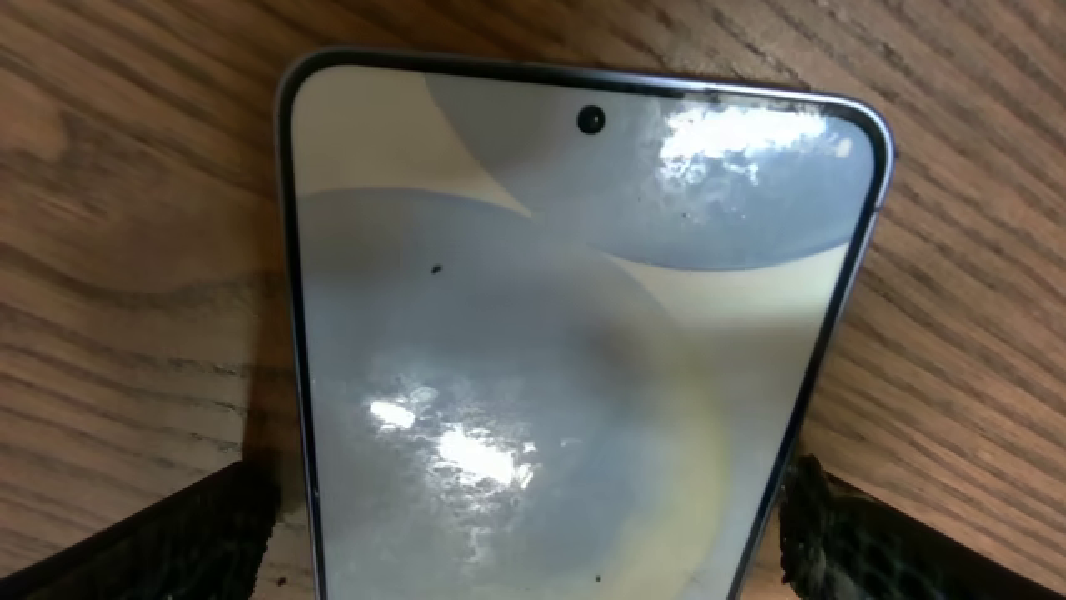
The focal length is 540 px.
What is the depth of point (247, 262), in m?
0.080
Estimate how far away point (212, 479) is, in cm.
8.4
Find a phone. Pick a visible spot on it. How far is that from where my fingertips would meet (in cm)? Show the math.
Where the fingertips would meet: pixel (529, 492), depth: about 9.5 cm
Phone: pixel (578, 232), depth: about 6.9 cm
Forward = object depth - fingertip depth = 6.9 - 9.5 = -2.6 cm
Right of the fingertips: about 0.7 cm
Down from the fingertips: about -4.2 cm
Total distance = sqrt(forward^2 + right^2 + down^2) = sqrt((-2.6)^2 + 0.7^2 + (-4.2)^2) = 5.0 cm
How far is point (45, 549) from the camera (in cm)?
10.2
